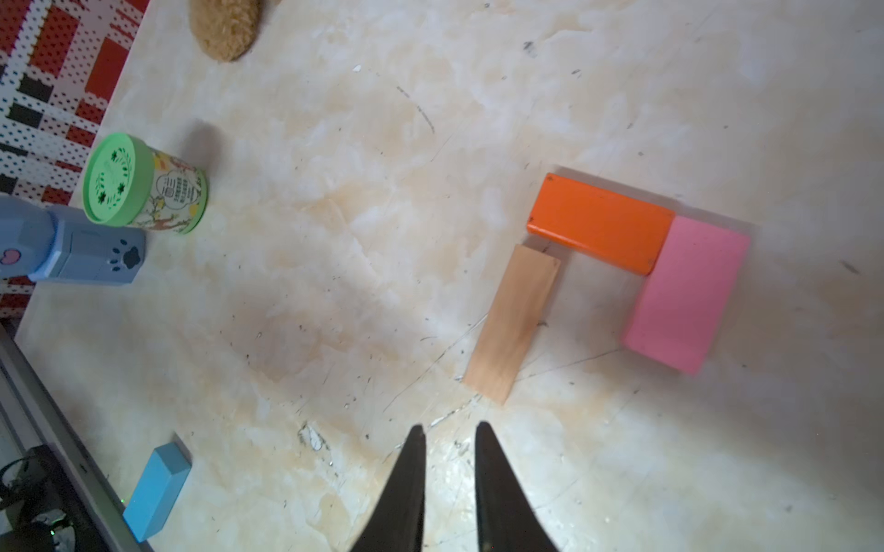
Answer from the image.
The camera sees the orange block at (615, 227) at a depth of 14.6 cm.
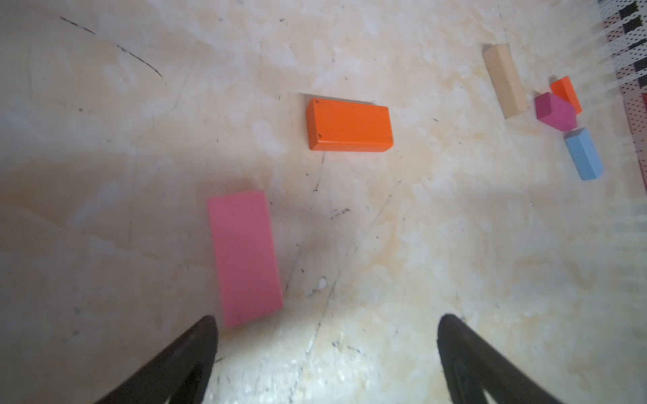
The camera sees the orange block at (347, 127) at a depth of 15.2 cm.
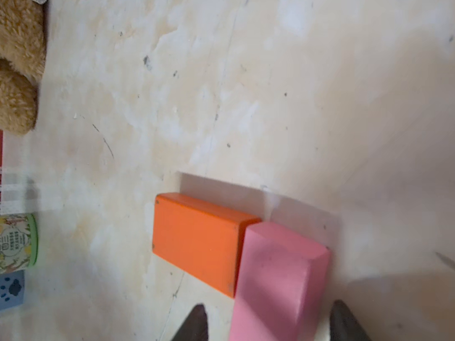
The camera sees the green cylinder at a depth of 30.6 cm.
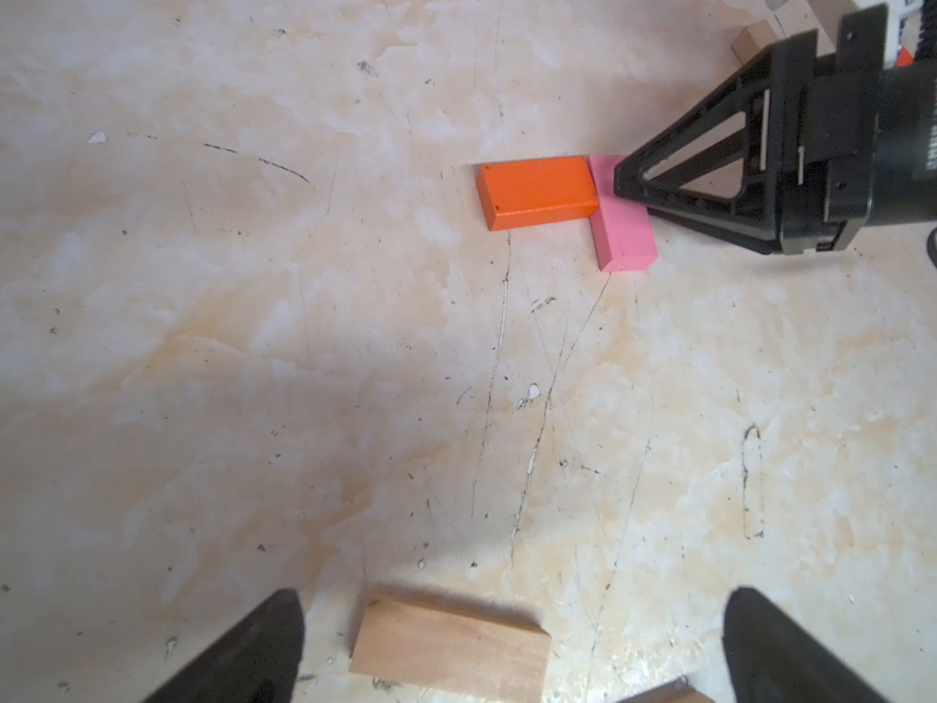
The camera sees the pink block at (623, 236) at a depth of 23.3 cm.
